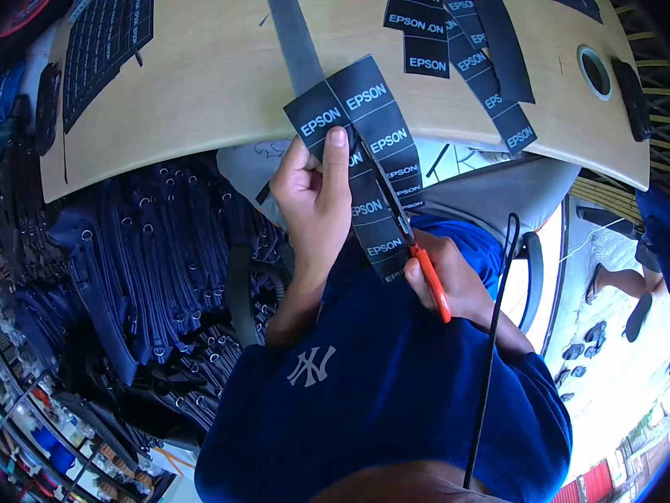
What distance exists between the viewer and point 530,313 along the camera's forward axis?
40.6cm

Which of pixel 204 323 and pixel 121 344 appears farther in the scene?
pixel 204 323

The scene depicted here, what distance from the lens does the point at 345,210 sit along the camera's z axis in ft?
0.652

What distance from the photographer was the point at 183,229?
0.568 meters

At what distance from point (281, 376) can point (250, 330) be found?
0.872 ft

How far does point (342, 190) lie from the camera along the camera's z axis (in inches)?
7.56

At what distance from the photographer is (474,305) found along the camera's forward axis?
0.774ft

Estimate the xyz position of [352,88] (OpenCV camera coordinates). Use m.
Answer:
(0.013, -0.118, 0.159)

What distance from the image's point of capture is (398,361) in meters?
0.206

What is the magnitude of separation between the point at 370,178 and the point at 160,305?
1.770 feet

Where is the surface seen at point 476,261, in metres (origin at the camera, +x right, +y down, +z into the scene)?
(0.240, 0.016, 0.389)

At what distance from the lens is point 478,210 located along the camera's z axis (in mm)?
421

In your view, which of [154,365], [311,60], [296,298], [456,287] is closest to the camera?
[311,60]

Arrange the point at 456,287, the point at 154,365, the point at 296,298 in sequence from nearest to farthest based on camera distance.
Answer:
the point at 456,287 → the point at 296,298 → the point at 154,365

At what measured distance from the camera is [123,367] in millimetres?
386

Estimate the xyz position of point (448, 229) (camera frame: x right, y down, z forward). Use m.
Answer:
(0.197, -0.038, 0.413)

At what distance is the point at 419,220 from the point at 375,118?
294 mm

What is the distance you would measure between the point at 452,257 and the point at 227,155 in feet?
1.502

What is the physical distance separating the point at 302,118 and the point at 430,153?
801 millimetres

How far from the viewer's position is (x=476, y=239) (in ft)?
1.344

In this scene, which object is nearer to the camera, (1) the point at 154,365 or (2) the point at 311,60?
(2) the point at 311,60

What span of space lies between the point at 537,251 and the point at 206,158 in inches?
34.24

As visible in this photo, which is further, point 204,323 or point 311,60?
point 204,323
